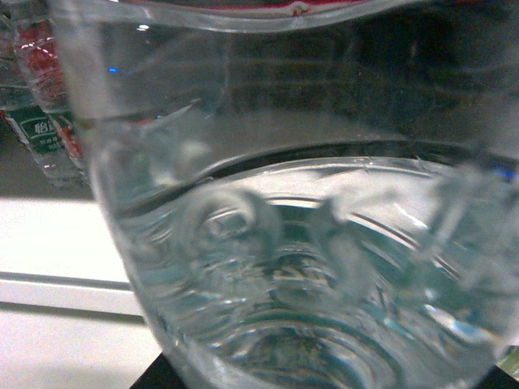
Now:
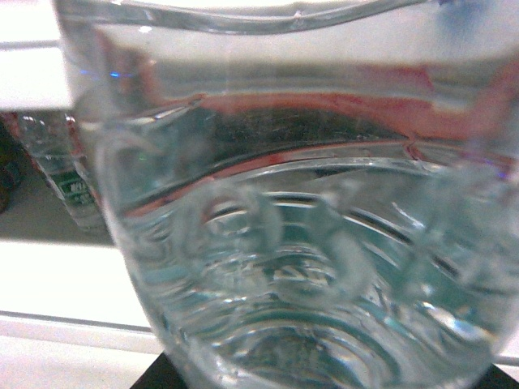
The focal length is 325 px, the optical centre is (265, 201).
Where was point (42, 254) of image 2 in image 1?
[9, 212]
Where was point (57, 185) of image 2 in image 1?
[19, 124]
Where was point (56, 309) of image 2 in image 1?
[22, 267]
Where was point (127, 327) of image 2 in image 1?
[104, 283]
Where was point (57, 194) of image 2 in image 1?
[20, 136]
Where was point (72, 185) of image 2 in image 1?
[36, 126]
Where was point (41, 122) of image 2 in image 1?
out of view
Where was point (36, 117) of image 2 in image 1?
out of view
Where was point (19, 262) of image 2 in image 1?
out of view
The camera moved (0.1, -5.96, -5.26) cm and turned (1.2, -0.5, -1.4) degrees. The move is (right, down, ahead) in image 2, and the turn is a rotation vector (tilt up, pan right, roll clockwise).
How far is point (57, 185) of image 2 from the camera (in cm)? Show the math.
Match in image 1: (19, 124)
Lens distortion: small
Without the rotation = (19, 124) rotated by (-1.2, 0.5, 1.4) degrees = (26, 126)
Disparity in y = 126 - 185 = -59 px
Pixels from centre = 126 - 201 = -75 px
Depth = (focal length * move down - pixels from centre * move ahead) / disparity = (325 * (-5.96) - (-75) * (-5.26)) / (-59) = (-1937 - 394.5) / (-59) = -2331.5 / (-59) = 39.5 cm
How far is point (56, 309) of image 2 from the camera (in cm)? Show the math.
Match in image 1: (22, 267)
Lens distortion: small
Without the rotation = (22, 267) rotated by (-1.2, 0.5, 1.4) degrees = (24, 268)
Disparity in y = 268 - 309 = -41 px
Pixels from centre = 268 - 201 = 67 px
Depth = (focal length * move down - pixels from centre * move ahead) / disparity = (325 * (-5.96) - 67 * (-5.26)) / (-41) = (-1937 - (-352.42)) / (-41) = -1584.58 / (-41) = 38.6 cm
